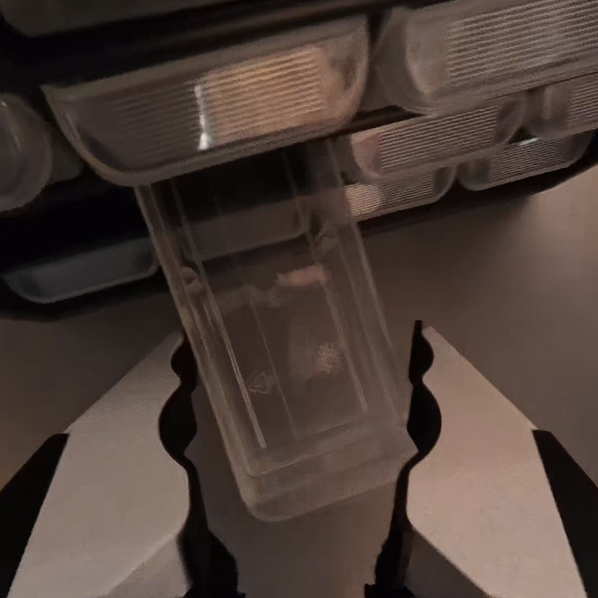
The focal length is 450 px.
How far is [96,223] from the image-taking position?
16.0 cm

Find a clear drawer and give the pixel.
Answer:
[293, 383]

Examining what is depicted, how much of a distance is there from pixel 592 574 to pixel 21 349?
0.24 meters

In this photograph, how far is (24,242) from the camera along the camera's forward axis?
0.16 meters

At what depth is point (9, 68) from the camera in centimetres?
7.3

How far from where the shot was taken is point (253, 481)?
0.434 feet

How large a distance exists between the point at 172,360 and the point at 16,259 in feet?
0.27

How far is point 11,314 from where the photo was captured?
0.578 feet

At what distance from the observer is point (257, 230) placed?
0.15 metres

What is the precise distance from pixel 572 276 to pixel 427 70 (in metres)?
0.20

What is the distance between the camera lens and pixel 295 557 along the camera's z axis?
21.7 centimetres

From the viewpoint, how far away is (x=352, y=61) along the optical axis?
0.09 m

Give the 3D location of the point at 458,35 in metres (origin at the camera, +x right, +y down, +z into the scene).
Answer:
(0.029, -0.047, 0.090)

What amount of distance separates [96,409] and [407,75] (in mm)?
92

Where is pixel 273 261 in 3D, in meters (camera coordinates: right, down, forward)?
(-0.009, -0.011, 0.150)
